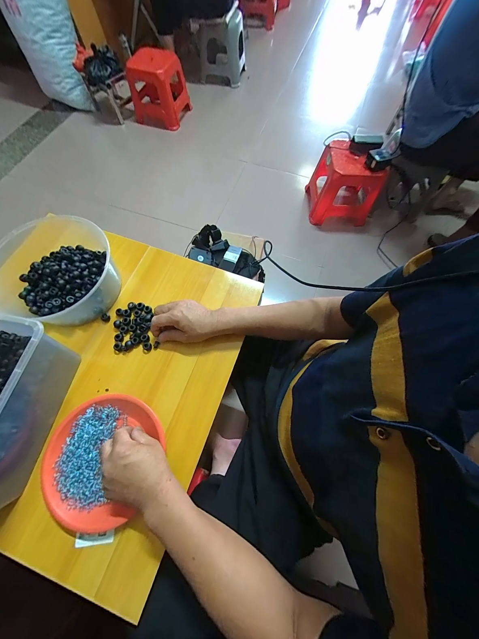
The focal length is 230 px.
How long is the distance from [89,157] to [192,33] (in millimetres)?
1126

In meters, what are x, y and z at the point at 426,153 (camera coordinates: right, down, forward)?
(0.860, -0.764, 1.045)

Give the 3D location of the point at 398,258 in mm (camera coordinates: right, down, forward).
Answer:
(904, -343, 1286)

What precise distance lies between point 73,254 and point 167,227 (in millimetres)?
849

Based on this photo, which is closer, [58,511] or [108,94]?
[58,511]

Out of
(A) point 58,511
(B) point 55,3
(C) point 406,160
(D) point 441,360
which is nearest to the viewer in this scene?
(D) point 441,360

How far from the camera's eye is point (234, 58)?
1.471 meters

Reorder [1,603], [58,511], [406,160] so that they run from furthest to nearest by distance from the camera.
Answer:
[406,160]
[1,603]
[58,511]

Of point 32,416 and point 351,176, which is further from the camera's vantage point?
point 351,176

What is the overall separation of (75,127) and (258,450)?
2.094 m

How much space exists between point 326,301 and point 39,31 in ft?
7.194

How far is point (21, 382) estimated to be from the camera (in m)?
0.340

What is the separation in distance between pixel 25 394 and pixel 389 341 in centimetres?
51.7

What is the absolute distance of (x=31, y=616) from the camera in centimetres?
43.4

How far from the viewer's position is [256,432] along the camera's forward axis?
473 millimetres

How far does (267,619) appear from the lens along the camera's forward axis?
24.5 centimetres

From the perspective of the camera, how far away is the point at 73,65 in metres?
1.399

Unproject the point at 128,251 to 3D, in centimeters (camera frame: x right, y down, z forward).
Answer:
(-28.0, -17.0, 57.1)

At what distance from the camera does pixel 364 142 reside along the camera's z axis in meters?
1.098

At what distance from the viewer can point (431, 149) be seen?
40.32 inches

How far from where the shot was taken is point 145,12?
140.4cm

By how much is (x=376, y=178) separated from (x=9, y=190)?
6.723 feet

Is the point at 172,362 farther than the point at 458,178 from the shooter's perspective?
No
